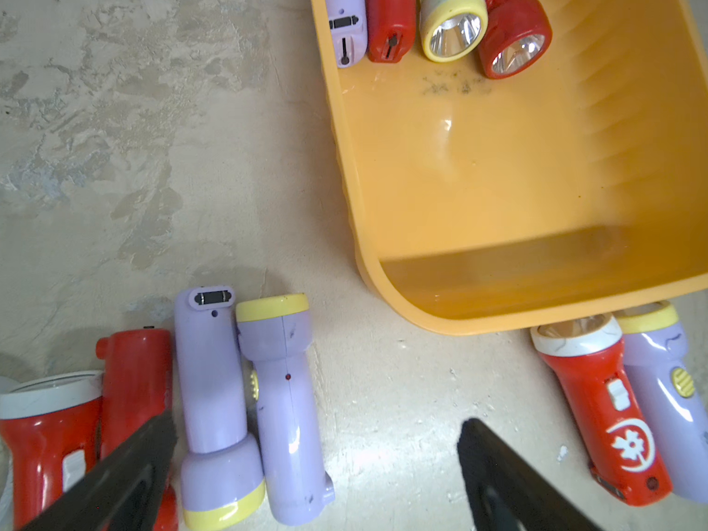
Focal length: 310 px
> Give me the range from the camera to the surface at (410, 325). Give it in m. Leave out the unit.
0.233
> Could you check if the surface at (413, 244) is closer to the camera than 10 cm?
Nope.
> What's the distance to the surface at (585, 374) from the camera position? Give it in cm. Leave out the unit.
21.9
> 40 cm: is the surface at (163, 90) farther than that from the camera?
Nope.
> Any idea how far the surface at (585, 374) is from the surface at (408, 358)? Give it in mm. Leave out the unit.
111
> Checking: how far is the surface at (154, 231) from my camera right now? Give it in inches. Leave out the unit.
8.1
